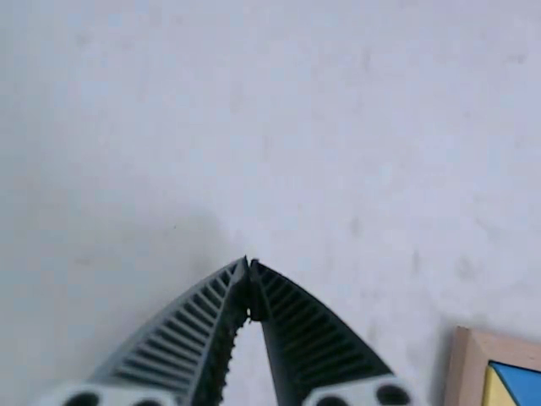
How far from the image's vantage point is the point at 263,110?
0.511ft

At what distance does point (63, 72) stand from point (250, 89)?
2.86 inches

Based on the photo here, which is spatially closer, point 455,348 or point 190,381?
point 190,381

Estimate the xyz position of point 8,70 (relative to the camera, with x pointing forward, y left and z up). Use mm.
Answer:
(147, 101, 52)

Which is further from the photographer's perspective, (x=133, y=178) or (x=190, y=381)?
(x=133, y=178)

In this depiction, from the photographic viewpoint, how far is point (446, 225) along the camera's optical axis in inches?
6.22

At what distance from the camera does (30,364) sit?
133mm

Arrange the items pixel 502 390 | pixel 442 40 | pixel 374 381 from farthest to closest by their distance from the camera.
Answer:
pixel 442 40
pixel 502 390
pixel 374 381

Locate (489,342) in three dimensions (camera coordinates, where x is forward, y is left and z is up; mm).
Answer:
(151, -86, -54)

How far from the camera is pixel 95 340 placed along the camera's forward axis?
0.136 meters

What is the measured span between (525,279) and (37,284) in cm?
19.0

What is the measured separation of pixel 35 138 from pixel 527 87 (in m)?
0.208

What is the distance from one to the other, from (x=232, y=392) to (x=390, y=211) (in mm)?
92

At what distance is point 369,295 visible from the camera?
150 millimetres

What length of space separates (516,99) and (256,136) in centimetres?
11.8

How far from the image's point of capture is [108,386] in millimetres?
75

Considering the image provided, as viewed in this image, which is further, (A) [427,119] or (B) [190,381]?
(A) [427,119]

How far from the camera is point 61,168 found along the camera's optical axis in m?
0.143

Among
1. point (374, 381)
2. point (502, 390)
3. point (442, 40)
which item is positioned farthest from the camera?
point (442, 40)

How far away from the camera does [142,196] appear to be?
0.145 meters

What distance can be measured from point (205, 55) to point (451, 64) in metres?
0.107

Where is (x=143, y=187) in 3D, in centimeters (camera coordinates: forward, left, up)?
(14.6, 4.9, 0.7)

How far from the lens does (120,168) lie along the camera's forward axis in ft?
0.479
